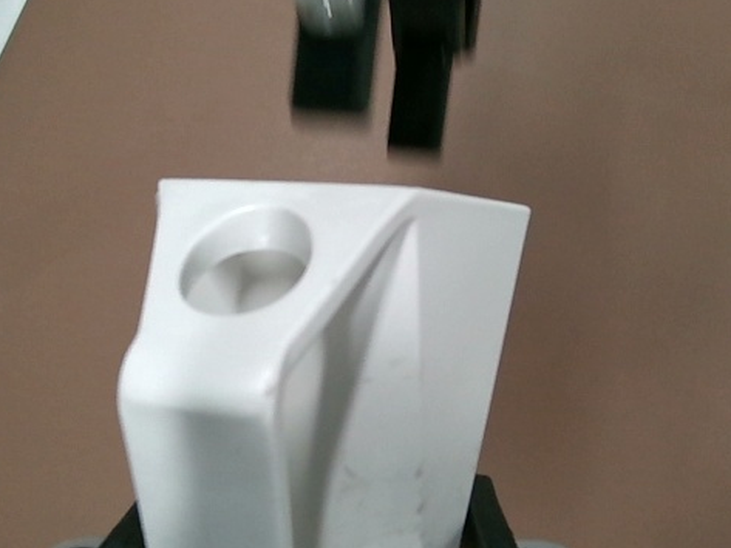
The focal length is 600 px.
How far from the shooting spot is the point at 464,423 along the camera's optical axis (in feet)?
0.432

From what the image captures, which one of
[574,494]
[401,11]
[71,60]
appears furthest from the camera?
[71,60]

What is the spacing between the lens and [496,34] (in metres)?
0.675

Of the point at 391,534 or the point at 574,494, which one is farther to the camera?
the point at 574,494

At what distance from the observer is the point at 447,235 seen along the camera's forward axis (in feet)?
0.371

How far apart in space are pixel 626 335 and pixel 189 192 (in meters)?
0.567

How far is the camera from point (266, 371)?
81 mm

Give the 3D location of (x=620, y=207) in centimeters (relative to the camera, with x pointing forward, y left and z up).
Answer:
(62.3, -26.4, 6.8)

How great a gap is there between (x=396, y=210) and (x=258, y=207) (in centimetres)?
2.3

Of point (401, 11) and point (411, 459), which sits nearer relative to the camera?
point (411, 459)

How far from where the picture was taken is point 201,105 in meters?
0.643

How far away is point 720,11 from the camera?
689mm

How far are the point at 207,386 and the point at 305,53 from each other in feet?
0.570

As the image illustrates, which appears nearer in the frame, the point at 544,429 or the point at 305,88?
the point at 305,88

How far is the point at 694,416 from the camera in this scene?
1.864 ft

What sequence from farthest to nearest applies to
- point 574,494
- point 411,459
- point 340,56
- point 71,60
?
point 71,60
point 574,494
point 340,56
point 411,459

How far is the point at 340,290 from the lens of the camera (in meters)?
0.092

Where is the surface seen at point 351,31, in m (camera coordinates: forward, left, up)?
(0.217, 0.005, 0.087)

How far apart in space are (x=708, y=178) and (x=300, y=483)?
26.13 inches

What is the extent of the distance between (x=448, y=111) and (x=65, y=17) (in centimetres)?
43.9

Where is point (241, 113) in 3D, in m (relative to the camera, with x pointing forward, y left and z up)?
(0.642, 0.132, 0.171)

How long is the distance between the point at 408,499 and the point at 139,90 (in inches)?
24.91

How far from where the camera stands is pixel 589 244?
24.07 inches
